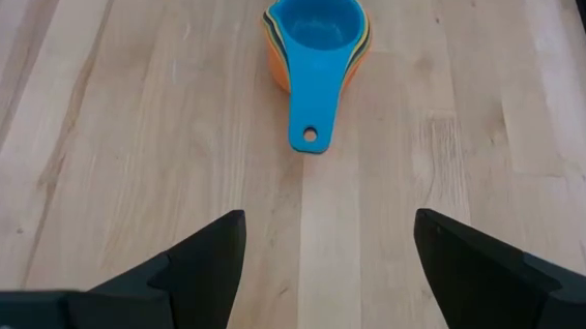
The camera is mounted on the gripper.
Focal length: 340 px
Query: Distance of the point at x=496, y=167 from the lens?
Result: That's 11.2 inches.
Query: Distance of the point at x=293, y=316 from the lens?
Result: That's 9.1 inches.
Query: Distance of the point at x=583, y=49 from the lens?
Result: That's 13.4 inches.
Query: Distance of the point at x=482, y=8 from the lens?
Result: That's 13.7 inches.
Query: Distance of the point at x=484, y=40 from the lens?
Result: That's 13.1 inches.
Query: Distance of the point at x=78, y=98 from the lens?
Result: That's 10.7 inches.
